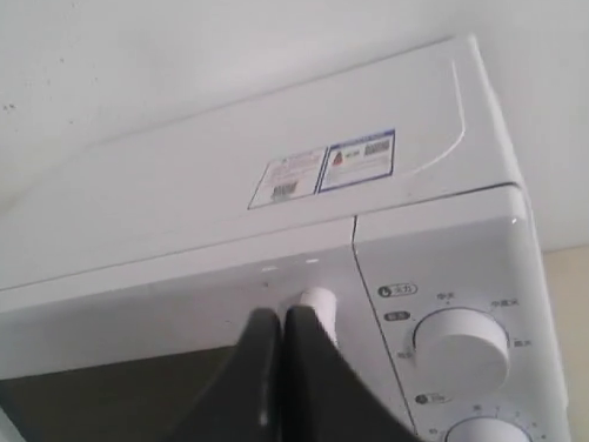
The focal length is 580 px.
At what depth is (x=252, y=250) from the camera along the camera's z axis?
1.027 feet

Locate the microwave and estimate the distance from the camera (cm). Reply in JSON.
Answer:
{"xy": [265, 196], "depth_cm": 36.1}

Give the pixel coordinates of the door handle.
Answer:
[319, 302]

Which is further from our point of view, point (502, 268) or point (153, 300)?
point (153, 300)

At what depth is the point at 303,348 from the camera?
98 millimetres

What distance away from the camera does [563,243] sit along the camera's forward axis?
629 millimetres

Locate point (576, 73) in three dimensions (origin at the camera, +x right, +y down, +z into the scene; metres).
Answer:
(0.255, -0.134, 0.526)

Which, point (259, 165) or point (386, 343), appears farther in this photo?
point (259, 165)

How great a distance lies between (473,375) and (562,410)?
6.6 centimetres

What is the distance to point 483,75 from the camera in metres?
0.407

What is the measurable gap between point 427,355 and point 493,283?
0.048 m

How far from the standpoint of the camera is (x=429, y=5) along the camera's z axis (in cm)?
50.9

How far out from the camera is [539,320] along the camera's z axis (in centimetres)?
28.4

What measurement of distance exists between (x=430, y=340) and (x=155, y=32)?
1.366 feet

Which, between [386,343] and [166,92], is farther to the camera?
[166,92]

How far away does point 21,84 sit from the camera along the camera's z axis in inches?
23.99

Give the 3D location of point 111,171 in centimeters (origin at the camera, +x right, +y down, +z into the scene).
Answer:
(-17.1, -4.7, 53.6)

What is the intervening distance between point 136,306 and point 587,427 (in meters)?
0.352

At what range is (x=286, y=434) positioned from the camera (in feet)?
0.336
